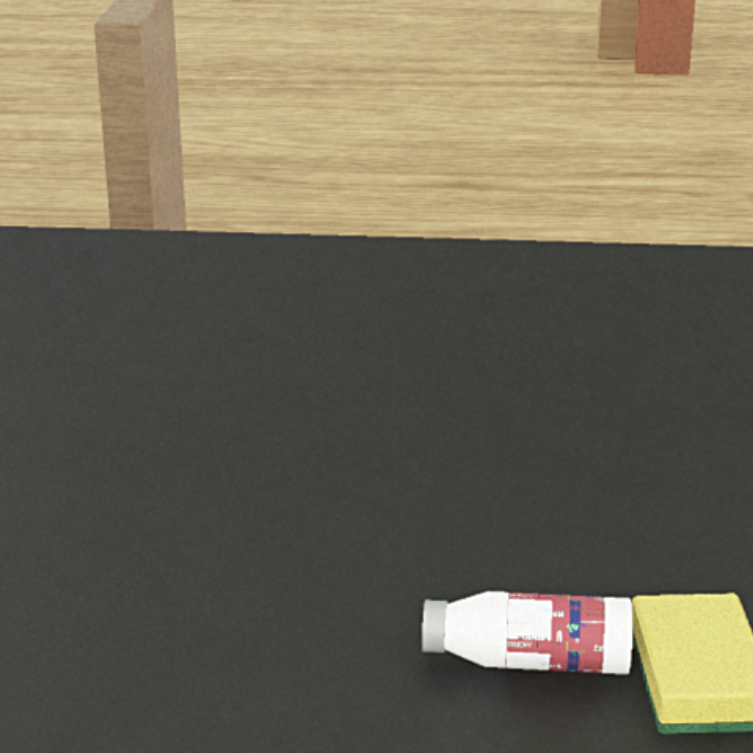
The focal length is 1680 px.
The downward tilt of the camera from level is 27 deg.
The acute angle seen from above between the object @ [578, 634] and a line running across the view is 5 deg.
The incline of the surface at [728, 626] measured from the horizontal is 0 deg.
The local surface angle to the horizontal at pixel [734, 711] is 90 deg.
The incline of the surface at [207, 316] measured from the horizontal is 0 deg.
